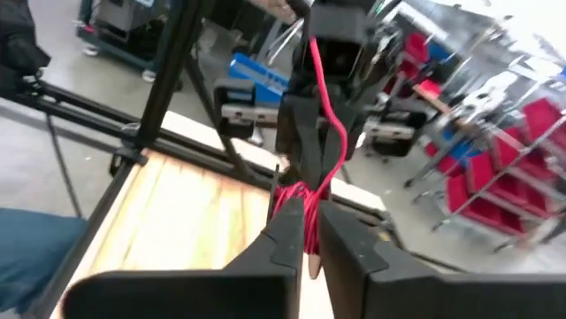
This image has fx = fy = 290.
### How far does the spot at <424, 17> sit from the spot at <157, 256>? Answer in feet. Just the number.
18.8

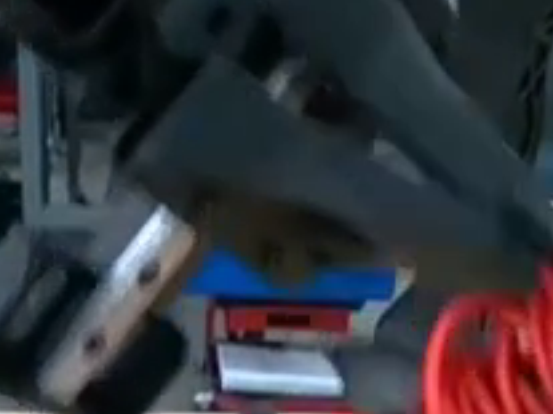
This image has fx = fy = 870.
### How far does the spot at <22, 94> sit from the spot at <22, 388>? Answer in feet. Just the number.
7.1

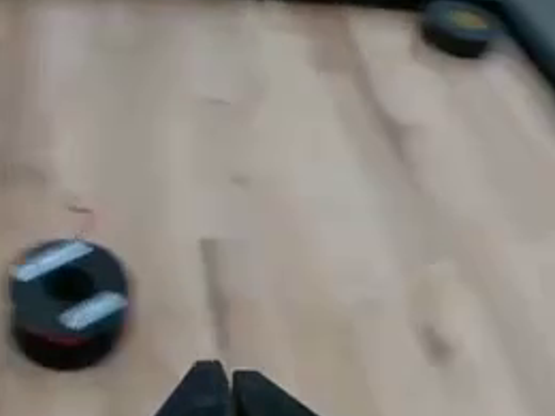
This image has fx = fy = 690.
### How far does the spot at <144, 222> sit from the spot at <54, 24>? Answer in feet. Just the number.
0.8

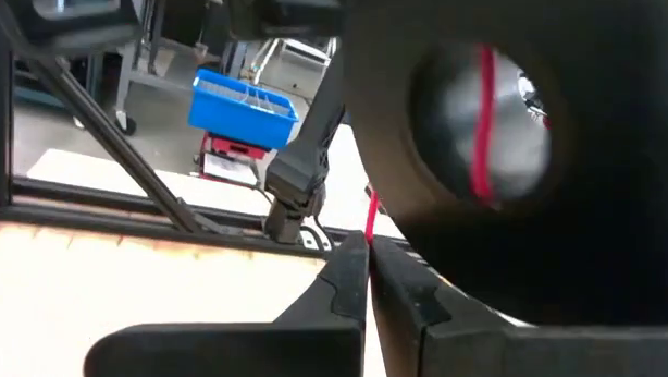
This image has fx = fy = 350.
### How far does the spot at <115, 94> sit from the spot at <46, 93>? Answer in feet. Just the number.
1.1

